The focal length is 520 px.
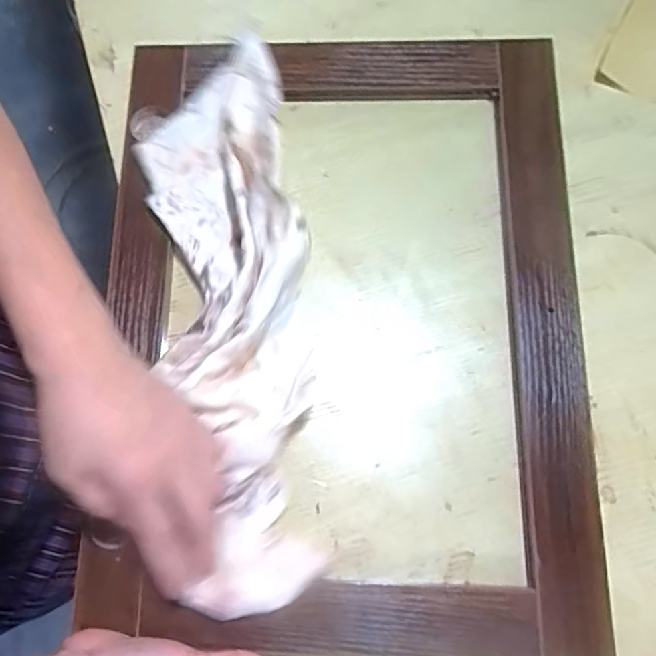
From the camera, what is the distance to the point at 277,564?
30.4 cm

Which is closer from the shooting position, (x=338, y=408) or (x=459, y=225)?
(x=338, y=408)

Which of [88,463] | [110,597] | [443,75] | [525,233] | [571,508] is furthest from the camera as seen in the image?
[443,75]

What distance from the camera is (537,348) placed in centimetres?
38.5

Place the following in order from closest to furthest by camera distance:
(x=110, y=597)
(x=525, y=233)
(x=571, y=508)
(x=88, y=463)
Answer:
(x=88, y=463)
(x=110, y=597)
(x=571, y=508)
(x=525, y=233)

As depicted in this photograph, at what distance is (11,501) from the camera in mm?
320

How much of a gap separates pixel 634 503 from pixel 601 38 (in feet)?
1.222

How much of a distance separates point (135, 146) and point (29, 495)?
10.84 inches

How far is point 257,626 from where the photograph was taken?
0.316m

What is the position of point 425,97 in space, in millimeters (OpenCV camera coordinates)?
(78, -188, 461)

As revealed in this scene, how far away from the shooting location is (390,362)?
15.56 inches

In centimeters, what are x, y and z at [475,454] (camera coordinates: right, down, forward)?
(10.4, 9.1, 37.5)

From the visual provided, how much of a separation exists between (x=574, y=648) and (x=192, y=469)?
266 millimetres

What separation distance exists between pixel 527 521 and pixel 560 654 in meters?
0.082

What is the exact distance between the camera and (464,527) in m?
0.357

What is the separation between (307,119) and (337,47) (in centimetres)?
6.2

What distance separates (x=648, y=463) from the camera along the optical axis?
378 mm

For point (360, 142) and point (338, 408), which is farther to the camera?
point (360, 142)

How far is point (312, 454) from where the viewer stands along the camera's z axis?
1.213 ft

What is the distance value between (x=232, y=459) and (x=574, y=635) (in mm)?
246

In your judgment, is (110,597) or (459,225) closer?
(110,597)

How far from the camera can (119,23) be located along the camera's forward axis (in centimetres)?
47.4

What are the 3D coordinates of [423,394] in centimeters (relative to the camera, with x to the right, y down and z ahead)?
(6.9, 5.0, 38.7)
